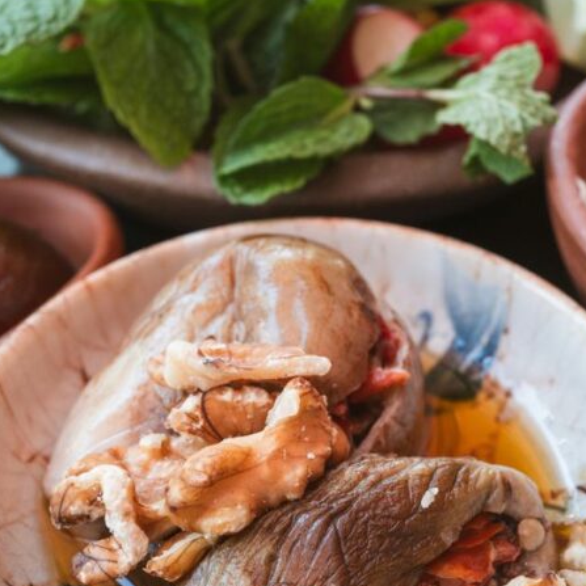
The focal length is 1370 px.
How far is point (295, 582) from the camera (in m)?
0.220
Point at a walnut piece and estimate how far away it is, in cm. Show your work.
Pixel: (232, 365)
Edges: (150, 366), (328, 362)
Size in pixels = sqrt((328 - 150)^2 + (366 - 362)^2) = 178 px
True size ≈ 3.0 cm
Depth = focal length * true size / size in pixels = 1370 * 3.0 / 178 = 23.1 cm
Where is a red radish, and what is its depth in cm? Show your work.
Pixel: (506, 33)
Edges: (452, 13), (559, 58)
Size in pixels = sqrt((559 - 452)^2 + (58 - 13)^2) = 116 px
True size ≈ 2.9 cm
Depth = focal length * true size / size in pixels = 1370 * 2.9 / 116 = 34.2 cm
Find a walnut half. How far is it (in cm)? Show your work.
Pixel: (257, 466)
Edges: (176, 522), (328, 417)
Size in pixels = sqrt((328 - 176)^2 + (522 - 417)^2) = 185 px
True size ≈ 3.0 cm
Depth = focal length * true size / size in pixels = 1370 * 3.0 / 185 = 22.2 cm
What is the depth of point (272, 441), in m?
0.226
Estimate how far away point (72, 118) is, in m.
0.342
